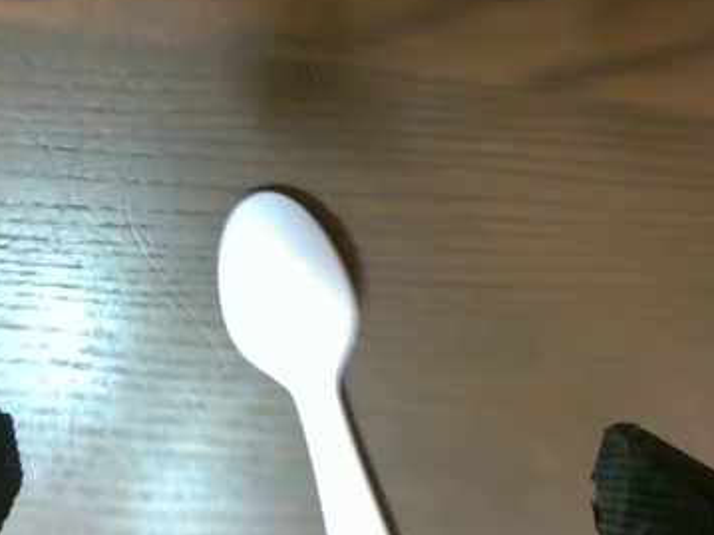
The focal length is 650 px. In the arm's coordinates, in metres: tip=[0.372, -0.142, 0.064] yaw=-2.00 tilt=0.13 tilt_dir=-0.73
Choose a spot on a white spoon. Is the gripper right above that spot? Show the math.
White spoon: pixel (287, 293)
Where the gripper would land: (291, 284)
Error right in the image ≈ -0.001 m
Error up in the image ≈ -0.002 m
Image right, in the arm's axes = (cos(yaw), sin(yaw)) = (cos(-2.00), sin(-2.00)) = (-0.416, -0.909)
Image up, in the arm's axes = (-sin(yaw), cos(yaw)) = (0.909, -0.416)
Move = error right * image right + error up * image up = -0.001 * (-0.416, -0.909) + (-0.002) * (0.909, -0.416) = (-0.001, 0.002) m
Goal = tip + move = (0.372, -0.142) + (-0.001, 0.002) = (0.371, -0.140) m
Distance to move = sqrt((-0.001)^2 + 0.002^2) = 0.002 m
Lined up (within 0.02 m)? 0.002 < 0.02, so yes
